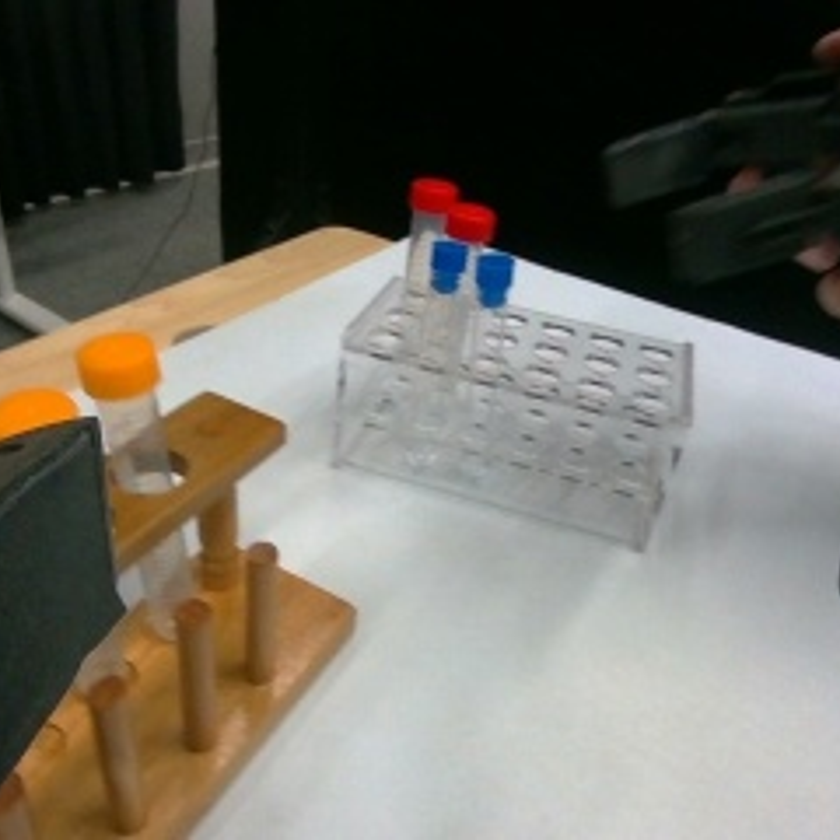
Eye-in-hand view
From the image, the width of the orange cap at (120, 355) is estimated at 21 mm.
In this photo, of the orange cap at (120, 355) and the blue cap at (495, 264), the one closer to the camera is the orange cap.
